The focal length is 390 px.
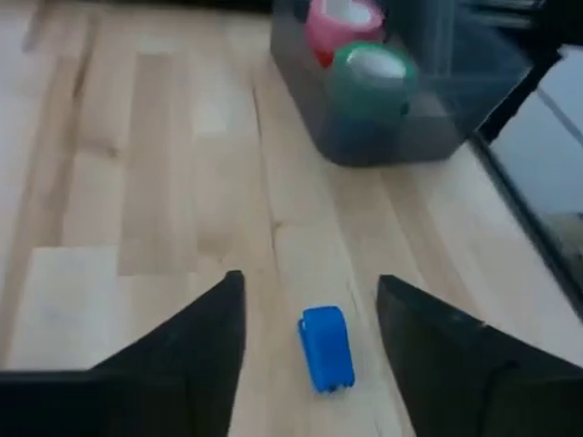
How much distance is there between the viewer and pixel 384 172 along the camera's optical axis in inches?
12.34

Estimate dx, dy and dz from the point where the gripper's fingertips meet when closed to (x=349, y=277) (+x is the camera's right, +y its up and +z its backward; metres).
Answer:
(0.029, -0.017, -0.136)

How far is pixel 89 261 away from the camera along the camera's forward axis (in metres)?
0.215

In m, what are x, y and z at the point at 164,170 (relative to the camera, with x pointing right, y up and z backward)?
(-0.087, 0.033, -0.268)

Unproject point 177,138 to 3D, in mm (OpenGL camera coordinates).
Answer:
(-85, 59, -289)

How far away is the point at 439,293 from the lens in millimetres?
252

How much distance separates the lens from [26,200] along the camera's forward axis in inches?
9.07

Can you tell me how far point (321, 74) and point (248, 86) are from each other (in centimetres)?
8.5

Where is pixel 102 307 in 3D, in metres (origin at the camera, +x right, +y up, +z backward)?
(-0.099, -0.047, -0.201)

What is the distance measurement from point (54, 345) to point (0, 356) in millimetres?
23

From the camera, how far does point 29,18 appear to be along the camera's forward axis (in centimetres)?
33.7

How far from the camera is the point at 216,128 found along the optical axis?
1.000 ft

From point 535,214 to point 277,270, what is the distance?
0.222 metres

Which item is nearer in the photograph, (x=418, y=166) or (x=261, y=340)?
(x=261, y=340)

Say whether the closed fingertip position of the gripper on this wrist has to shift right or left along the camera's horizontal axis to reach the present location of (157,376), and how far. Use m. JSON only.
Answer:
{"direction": "left", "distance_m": 0.025}

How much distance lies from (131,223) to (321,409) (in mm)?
151

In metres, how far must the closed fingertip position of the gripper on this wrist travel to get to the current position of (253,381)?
0.108

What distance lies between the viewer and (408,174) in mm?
320

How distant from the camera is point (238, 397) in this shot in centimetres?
18.9

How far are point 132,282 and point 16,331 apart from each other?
58mm

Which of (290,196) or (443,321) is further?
(290,196)

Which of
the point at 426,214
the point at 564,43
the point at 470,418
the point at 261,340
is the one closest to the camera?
the point at 470,418

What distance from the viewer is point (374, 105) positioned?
0.868ft

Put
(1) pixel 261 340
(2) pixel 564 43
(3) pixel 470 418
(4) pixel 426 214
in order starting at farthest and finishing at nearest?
(2) pixel 564 43 > (4) pixel 426 214 > (1) pixel 261 340 > (3) pixel 470 418

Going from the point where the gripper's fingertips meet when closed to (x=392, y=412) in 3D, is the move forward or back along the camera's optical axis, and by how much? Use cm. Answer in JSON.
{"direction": "forward", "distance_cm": 9.0}

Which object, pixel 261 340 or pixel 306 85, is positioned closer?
pixel 261 340

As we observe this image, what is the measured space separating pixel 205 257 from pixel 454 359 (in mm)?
183
